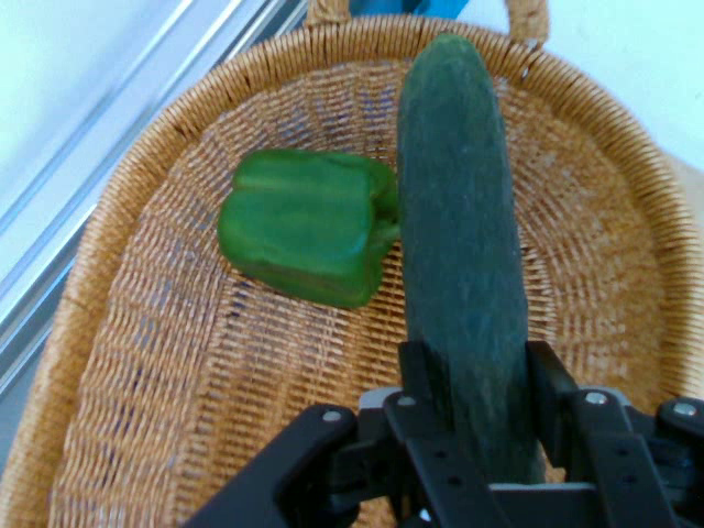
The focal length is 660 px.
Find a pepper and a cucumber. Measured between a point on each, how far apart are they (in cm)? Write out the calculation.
Pepper: pixel (303, 226), depth ≈ 29.7 cm
Cucumber: pixel (462, 252), depth ≈ 17.4 cm
Difference across the image ≈ 5.3 cm
Depth difference = 29.7 - 17.4 = 12.3 cm
Straight-line distance = √(difference across the image² + depth difference²) = √(5.3² + 12.3²) = 13.4 cm
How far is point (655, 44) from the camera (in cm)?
38.8
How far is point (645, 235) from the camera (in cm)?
28.9
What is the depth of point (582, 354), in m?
0.317
